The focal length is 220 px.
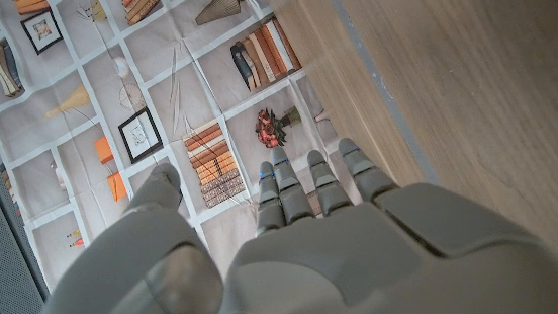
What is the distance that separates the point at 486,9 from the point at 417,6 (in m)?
0.052

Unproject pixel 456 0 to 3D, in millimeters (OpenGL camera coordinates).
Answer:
(116, 94, -161)

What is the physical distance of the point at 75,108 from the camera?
58.7cm

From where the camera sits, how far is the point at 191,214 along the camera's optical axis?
0.554 meters

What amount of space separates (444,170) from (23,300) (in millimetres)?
1625

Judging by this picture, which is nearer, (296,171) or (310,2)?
(310,2)

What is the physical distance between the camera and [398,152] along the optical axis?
1.074 ft

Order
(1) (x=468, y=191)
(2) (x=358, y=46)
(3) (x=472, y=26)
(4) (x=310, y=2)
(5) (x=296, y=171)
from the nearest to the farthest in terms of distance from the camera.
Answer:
(3) (x=472, y=26) → (1) (x=468, y=191) → (2) (x=358, y=46) → (4) (x=310, y=2) → (5) (x=296, y=171)

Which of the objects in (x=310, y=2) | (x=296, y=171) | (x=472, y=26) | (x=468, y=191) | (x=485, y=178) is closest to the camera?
(x=472, y=26)

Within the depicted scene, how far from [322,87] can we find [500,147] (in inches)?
13.37

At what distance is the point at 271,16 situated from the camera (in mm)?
581

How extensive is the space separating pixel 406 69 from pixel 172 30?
59.4 cm

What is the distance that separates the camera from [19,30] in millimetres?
613

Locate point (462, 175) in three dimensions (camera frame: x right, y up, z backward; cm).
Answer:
(17.7, -1.7, -23.4)

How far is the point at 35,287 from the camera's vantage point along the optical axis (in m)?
0.981

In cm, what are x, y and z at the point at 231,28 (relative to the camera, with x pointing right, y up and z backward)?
(-12.5, 30.6, -58.6)

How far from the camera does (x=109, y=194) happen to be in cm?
56.5

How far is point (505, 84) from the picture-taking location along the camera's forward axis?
0.159 m

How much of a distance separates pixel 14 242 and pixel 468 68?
1.702 m

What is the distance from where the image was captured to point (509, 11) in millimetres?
138

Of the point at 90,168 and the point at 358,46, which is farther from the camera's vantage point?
the point at 90,168

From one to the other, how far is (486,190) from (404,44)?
0.142 meters

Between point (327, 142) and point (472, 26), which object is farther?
point (327, 142)
